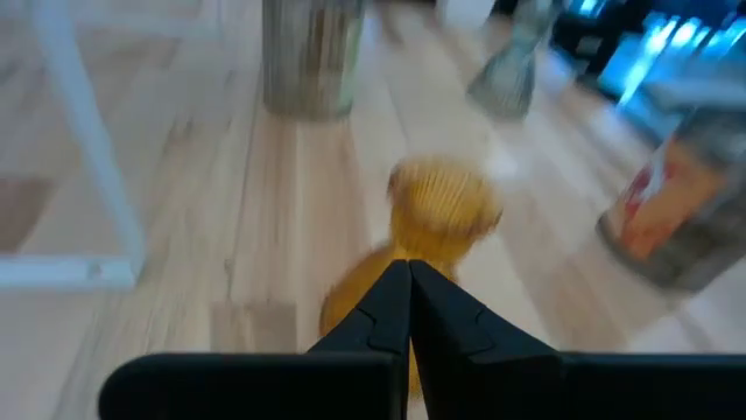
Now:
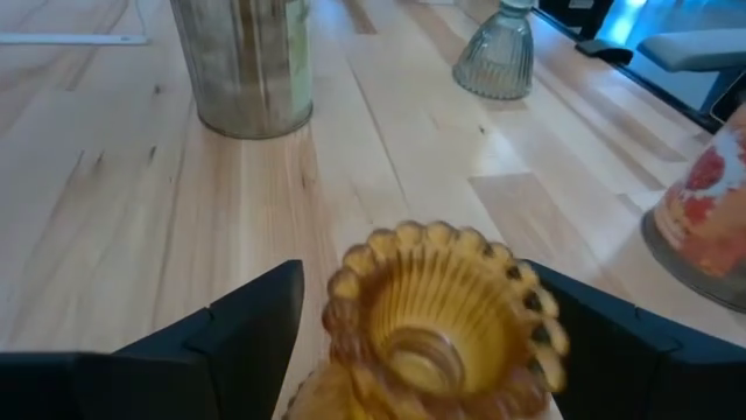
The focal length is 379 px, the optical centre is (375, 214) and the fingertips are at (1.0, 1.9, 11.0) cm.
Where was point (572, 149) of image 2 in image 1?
[557, 163]
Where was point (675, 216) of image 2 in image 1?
[619, 215]
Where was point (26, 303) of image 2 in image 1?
[152, 211]
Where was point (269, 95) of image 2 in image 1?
[324, 88]
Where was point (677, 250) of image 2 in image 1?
[619, 240]
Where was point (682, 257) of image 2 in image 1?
[620, 245]
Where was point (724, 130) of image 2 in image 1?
[657, 151]
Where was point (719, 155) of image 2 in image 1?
[651, 168]
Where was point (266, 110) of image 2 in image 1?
[320, 98]
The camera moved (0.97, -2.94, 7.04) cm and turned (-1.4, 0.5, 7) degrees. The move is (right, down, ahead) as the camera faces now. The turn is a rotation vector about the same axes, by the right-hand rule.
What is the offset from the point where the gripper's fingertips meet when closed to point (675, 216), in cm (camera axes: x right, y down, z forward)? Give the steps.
Same point in image 1: (619, 215)
Lens distortion: small
Corrected for the turn = (619, 215) rotated by (1.4, -0.5, -7) degrees = (612, 176)
Shift in x = 612 - 675 = -63 px
Pixels from centre = 612 - 375 = 237 px
Depth = (focal length × move right - pixels from centre × move ahead) / shift = (379 × 0.97 - 237 × 7.04) / (-63) = (367.63 - 1668.48) / (-63) = -1300.85 / (-63) = 20.6 cm
Right of the camera ≈ 16.5 cm
Down from the camera ≈ 0.1 cm
Offset = (right, down, depth) - fingertips = (16.5, 0.1, 20.6) - (1.0, 1.9, 11.0) = (15.5, -1.8, 9.6) cm
Is that point where the fingertips would close? no
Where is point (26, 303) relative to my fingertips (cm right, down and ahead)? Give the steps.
Same point in image 1: (152, 211)
Lens distortion: small
Corrected for the turn = (152, 211) rotated by (1.4, -0.5, -7) degrees = (148, 229)
Shift in x = 148 - 26 = 122 px
Pixels from centre = 148 - 375 = -227 px
Depth = (focal length × move right - pixels from centre × move ahead) / shift = (379 × 0.97 - (-227) × 7.04) / 122 = (367.63 - (-1598.08)) / 122 = 1965.71 / 122 = 16.1 cm
Right of the camera ≈ -15.1 cm
Down from the camera ≈ 3.9 cm
Offset = (right, down, depth) - fingertips = (-15.1, 3.9, 16.1) - (1.0, 1.9, 11.0) = (-16.1, 2.0, 5.1) cm
Is that point where the fingertips would close? no
